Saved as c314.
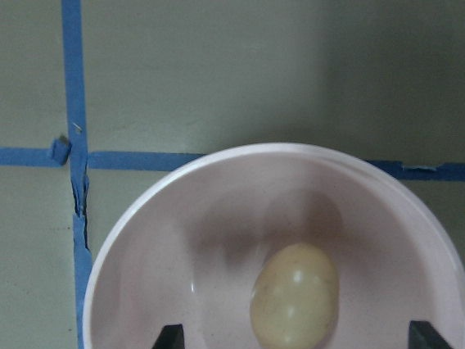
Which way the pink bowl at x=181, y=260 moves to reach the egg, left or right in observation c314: right.
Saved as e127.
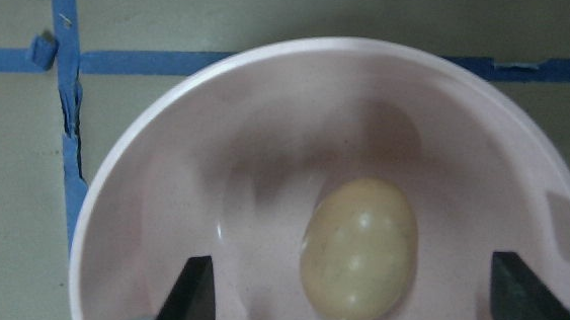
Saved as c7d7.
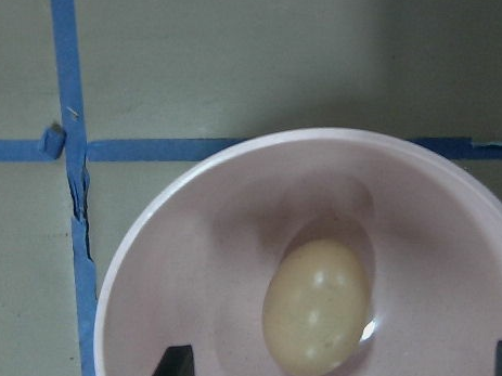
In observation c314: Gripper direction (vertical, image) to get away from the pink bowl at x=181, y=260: down.
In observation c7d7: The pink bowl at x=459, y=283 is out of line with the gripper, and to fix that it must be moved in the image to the left.
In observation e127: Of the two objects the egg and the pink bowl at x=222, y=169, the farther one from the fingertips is the pink bowl.
